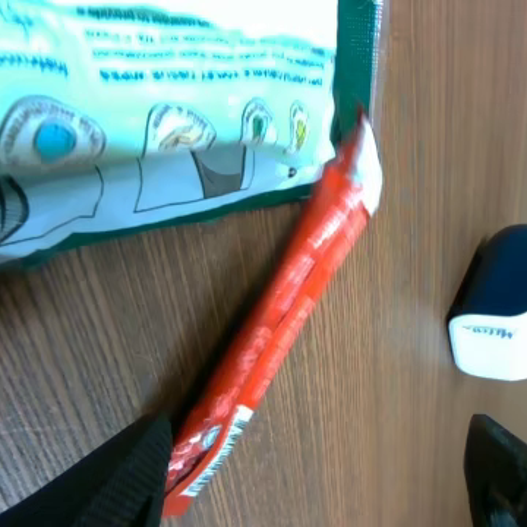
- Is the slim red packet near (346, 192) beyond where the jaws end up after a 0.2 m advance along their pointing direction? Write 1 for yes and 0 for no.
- 0
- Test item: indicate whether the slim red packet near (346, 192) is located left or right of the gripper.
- right
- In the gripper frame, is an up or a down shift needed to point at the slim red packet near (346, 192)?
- up
